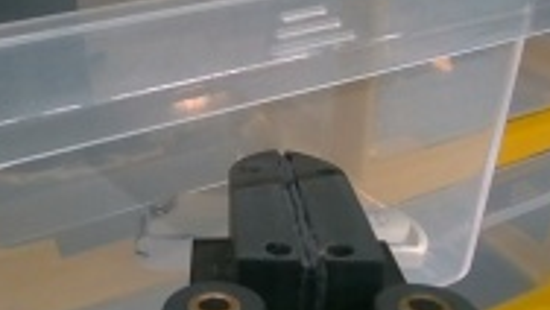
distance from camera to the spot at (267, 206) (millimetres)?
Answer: 97 millimetres
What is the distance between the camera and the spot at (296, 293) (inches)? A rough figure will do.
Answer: 3 inches
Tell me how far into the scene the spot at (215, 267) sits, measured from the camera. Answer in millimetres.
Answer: 93 millimetres
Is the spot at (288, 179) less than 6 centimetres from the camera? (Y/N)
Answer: N
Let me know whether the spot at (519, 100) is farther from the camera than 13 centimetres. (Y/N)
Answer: Y
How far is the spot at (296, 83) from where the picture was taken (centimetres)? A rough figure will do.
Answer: 9 centimetres
